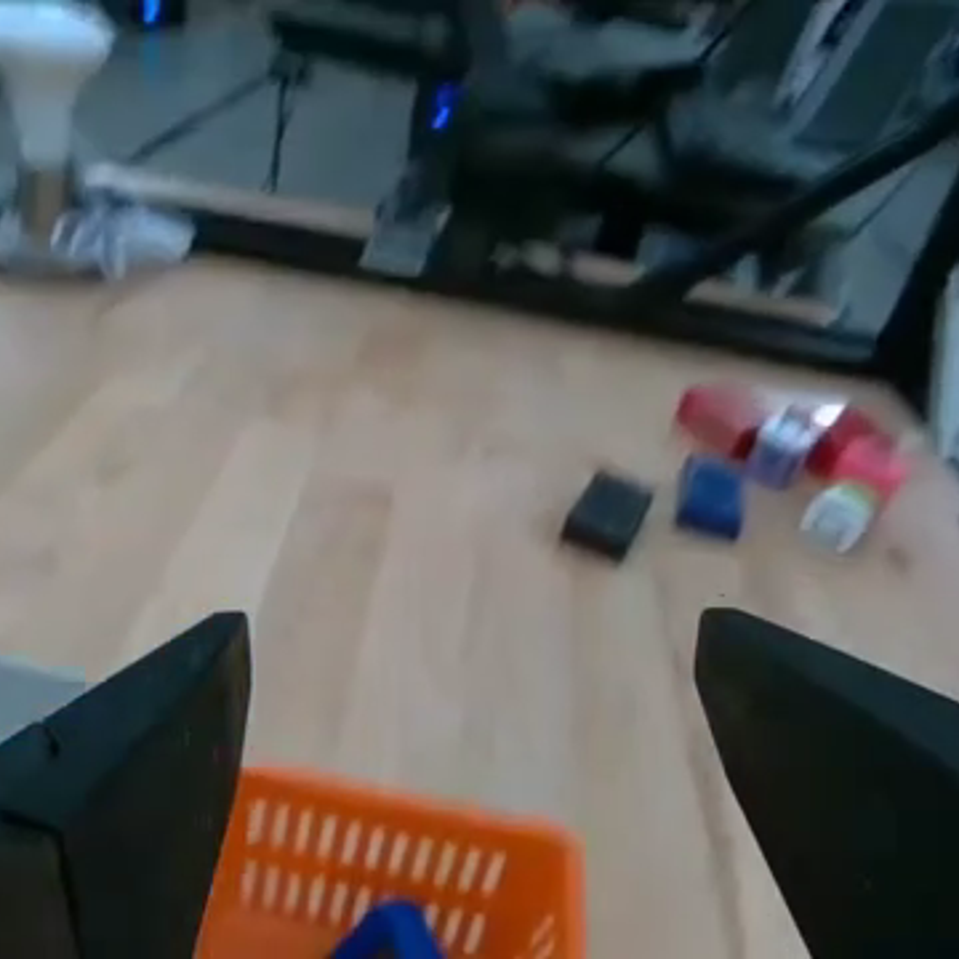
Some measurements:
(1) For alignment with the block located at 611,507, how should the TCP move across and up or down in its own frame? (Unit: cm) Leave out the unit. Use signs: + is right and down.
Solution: [10.6, 11.0]
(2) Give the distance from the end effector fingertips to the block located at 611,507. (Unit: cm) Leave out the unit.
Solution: 36.4
